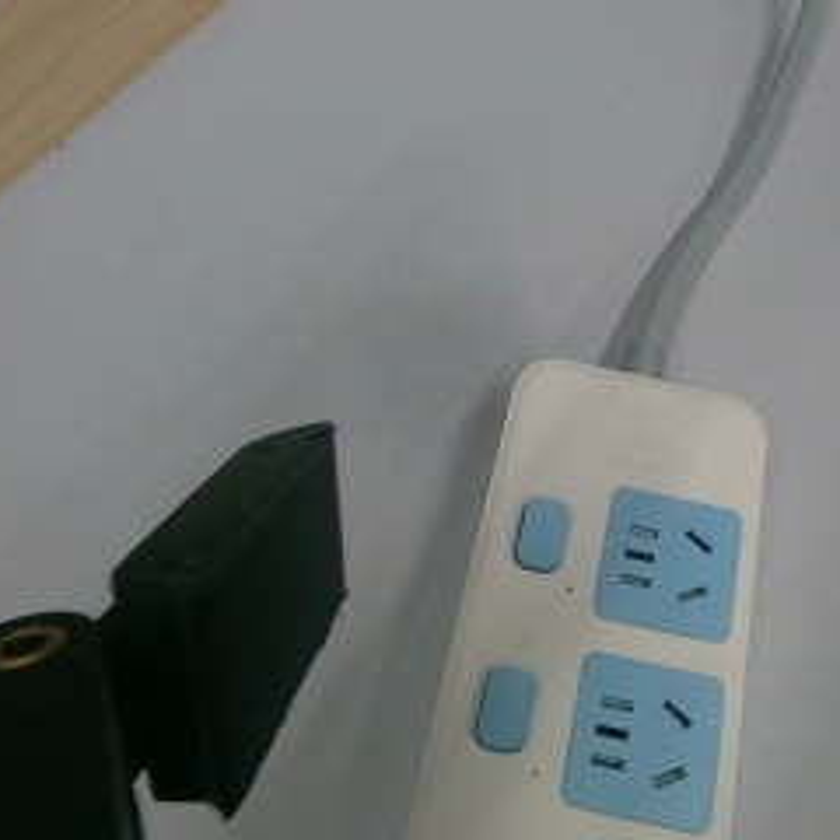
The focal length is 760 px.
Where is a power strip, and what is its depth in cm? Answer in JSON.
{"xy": [582, 743], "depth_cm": 17.4}
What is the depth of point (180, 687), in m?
0.07
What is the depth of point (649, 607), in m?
0.19
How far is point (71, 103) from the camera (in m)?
0.28
